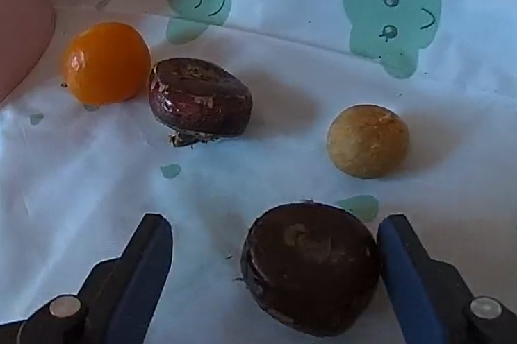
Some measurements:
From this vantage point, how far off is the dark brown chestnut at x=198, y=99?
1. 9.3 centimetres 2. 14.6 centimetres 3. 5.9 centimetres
2. 14.6 centimetres
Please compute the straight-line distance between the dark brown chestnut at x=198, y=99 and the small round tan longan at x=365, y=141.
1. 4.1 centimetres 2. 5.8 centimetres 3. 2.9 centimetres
2. 5.8 centimetres
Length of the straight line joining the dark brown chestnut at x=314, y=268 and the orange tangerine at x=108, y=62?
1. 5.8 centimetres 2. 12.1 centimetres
2. 12.1 centimetres
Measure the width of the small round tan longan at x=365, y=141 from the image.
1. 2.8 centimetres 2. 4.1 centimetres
1. 2.8 centimetres
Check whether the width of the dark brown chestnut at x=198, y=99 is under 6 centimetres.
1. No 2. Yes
2. Yes
